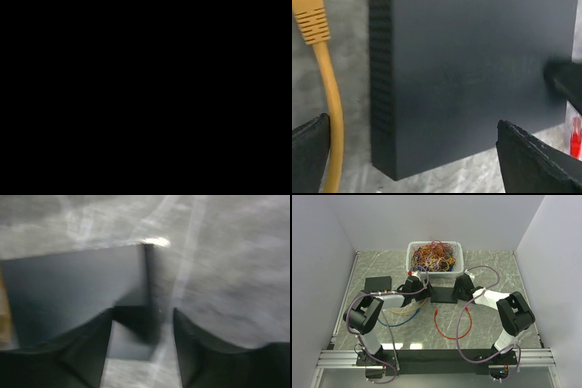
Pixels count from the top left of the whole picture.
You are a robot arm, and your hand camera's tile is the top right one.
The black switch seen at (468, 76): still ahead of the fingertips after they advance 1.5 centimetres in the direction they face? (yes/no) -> yes
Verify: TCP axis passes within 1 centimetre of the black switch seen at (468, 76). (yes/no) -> no
